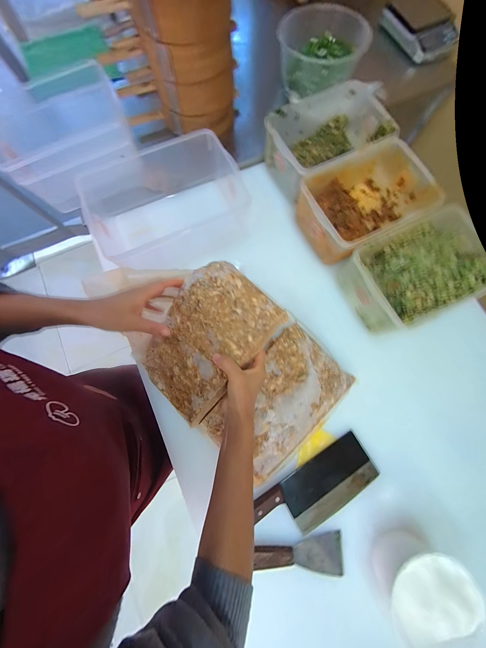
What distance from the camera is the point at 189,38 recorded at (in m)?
0.397

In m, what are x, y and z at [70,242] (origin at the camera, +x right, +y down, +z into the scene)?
(-1.132, -0.536, 1.355)

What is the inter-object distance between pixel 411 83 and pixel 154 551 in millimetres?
1908

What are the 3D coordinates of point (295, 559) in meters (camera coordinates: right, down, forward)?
(0.099, 0.442, 0.388)

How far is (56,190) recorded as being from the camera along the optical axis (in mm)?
467

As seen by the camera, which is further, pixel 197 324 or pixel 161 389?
pixel 161 389

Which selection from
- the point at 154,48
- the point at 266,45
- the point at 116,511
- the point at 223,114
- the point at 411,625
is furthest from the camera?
the point at 266,45

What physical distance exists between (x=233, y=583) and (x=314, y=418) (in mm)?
251

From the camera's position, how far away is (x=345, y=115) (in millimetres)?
561

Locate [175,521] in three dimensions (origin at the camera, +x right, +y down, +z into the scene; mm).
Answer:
(-299, 878, 920)

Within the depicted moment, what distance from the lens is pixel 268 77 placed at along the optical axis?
0.899 m

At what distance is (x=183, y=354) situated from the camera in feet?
1.155

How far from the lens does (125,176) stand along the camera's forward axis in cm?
48.9

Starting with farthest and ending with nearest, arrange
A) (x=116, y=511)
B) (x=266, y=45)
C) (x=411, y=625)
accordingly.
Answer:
1. (x=266, y=45)
2. (x=411, y=625)
3. (x=116, y=511)

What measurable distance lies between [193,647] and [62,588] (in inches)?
5.21

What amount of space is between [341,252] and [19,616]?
1.850 ft

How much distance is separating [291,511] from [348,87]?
98.6 centimetres

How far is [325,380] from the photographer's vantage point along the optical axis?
1.349 feet

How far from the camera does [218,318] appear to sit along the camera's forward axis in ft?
1.051

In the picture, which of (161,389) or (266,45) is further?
(266,45)

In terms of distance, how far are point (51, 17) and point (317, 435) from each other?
2.487 metres

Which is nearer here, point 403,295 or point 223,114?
point 403,295

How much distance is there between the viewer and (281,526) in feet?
1.307
